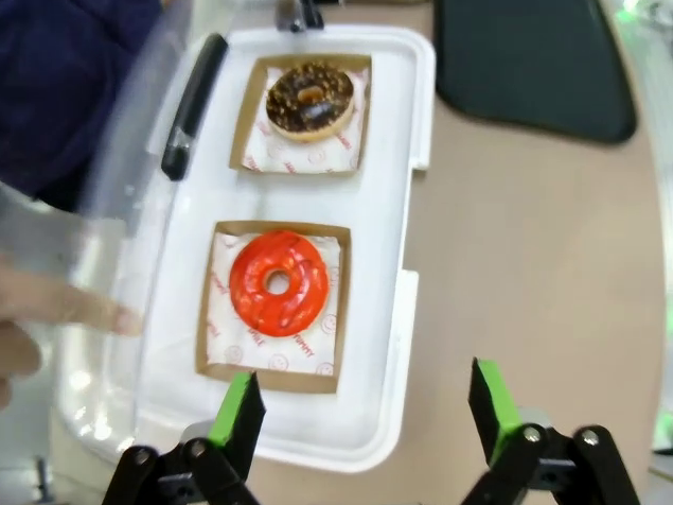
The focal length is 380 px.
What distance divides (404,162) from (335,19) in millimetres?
229

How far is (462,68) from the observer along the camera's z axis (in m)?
0.394

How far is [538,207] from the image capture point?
350 millimetres

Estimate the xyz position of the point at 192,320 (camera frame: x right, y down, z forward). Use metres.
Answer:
(-0.144, 0.068, 0.362)

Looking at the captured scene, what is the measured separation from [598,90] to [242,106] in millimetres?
429

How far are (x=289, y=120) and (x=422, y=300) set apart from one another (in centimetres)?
21.8

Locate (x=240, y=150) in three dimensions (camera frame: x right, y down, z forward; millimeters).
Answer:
(-99, -105, 377)

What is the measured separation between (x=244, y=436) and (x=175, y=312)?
292mm

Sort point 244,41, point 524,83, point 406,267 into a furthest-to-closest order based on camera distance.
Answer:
point 244,41 > point 524,83 > point 406,267

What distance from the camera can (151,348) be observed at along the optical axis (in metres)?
0.364

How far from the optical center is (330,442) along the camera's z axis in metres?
0.315

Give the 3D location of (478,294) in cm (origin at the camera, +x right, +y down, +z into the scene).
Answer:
(13.2, 3.9, 34.0)

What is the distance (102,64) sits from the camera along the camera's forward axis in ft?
1.355

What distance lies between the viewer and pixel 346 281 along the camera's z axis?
0.339m

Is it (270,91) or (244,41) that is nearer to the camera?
(270,91)

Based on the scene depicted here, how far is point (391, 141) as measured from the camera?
376 mm

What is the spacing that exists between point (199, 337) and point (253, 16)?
420 mm

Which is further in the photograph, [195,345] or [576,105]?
[576,105]

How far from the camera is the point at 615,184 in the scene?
0.345m

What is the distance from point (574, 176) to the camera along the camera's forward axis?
0.352 metres

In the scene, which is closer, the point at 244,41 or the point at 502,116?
the point at 502,116

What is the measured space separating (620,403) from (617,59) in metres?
0.434

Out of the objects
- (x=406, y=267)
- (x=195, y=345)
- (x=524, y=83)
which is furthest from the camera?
(x=524, y=83)
